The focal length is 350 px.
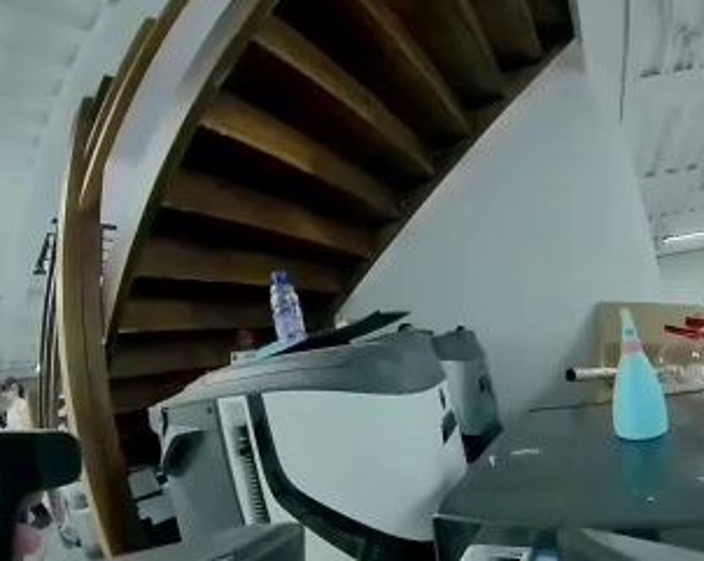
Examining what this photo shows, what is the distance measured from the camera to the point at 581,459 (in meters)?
0.360

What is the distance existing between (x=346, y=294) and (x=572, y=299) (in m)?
1.279

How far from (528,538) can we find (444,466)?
15.56 inches

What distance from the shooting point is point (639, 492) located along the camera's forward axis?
23.1cm

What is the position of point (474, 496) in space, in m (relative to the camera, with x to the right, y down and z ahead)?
(0.136, 0.254, 0.342)

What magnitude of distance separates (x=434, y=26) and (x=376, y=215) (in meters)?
0.939

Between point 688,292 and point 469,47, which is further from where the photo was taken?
point 688,292

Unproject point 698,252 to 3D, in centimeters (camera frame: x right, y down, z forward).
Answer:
(474.5, -65.3, 349.5)

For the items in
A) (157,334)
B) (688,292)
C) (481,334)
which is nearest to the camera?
(157,334)

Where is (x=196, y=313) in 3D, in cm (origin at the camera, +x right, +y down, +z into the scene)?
(-71.2, 13.1, 160.7)

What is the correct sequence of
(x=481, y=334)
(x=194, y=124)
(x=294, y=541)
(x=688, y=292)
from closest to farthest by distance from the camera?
(x=294, y=541), (x=194, y=124), (x=481, y=334), (x=688, y=292)

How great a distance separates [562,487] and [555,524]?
0.085m

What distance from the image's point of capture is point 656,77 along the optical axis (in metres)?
1.731

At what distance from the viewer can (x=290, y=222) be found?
1583mm

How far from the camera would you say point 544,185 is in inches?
63.90

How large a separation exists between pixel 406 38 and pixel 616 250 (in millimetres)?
1336

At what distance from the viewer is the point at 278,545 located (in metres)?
0.072

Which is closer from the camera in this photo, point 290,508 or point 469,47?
point 290,508

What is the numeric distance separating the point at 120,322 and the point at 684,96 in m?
3.625

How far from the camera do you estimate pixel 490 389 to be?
1380mm

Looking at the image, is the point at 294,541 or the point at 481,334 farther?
the point at 481,334

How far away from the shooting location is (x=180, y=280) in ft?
4.680

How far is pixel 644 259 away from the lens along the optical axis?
139.7 cm
